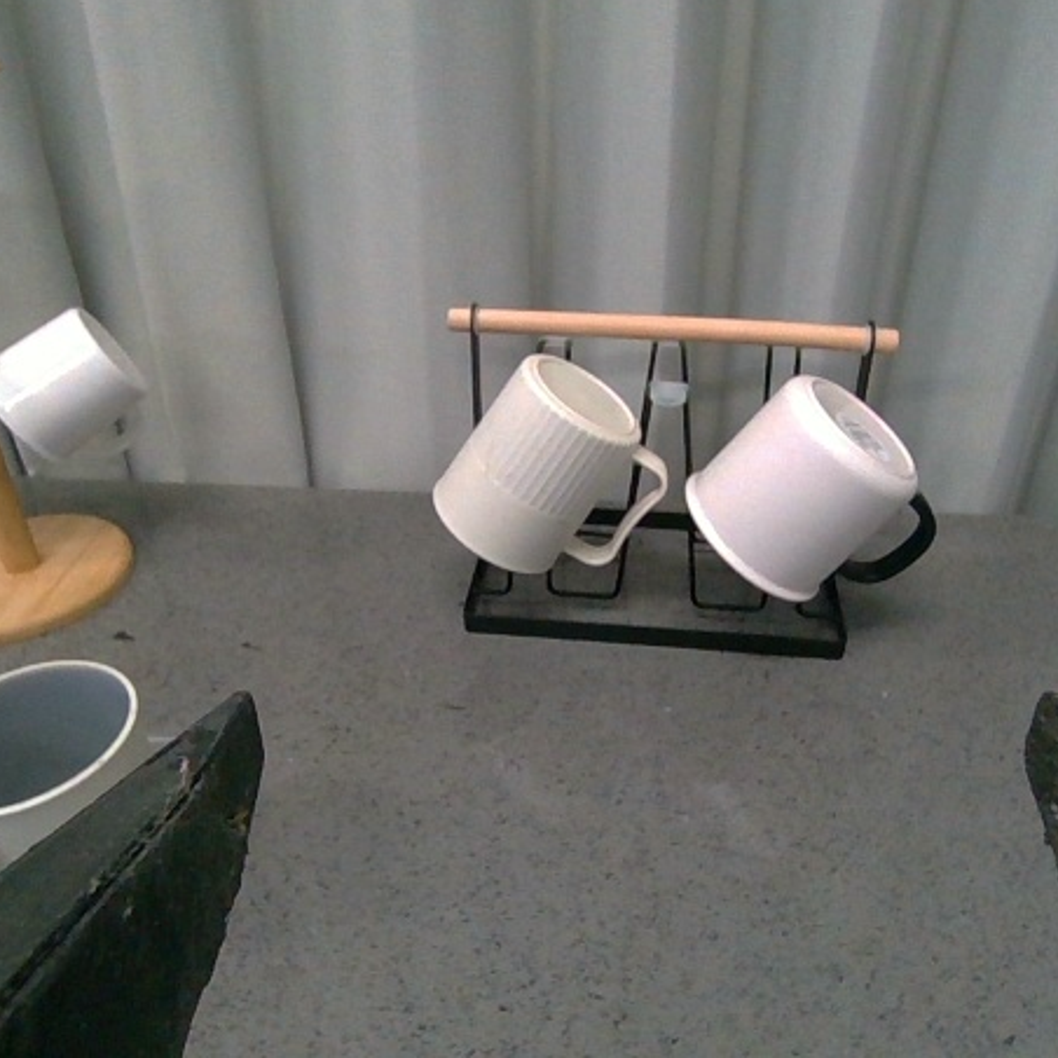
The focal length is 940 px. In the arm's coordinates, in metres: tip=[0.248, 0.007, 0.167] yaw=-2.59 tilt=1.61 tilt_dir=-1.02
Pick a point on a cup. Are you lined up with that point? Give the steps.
Cup: at (555, 436)
Going straight down, the gripper lands: below the image
Error right in the image ~ -0.009 m
Error up in the image ~ 0.357 m
Image right, in the arm's axes = (cos(yaw), sin(yaw)) = (cos(-2.59), sin(-2.59)) = (-0.852, -0.524)
Image up, in the arm's axes = (-sin(yaw), cos(yaw)) = (0.524, -0.852)
Move = error right * image right + error up * image up = -0.009 * (-0.852, -0.524) + 0.357 * (0.524, -0.852) = (0.195, -0.299) m
New position = tip + move = (0.248, 0.007) + (0.195, -0.299) = (0.443, -0.292) m
Distance to move = sqrt(0.195**2 + (-0.299)**2) = 0.357 m
Lined up (within 0.02 m)? 0.357 >= 0.02, so no
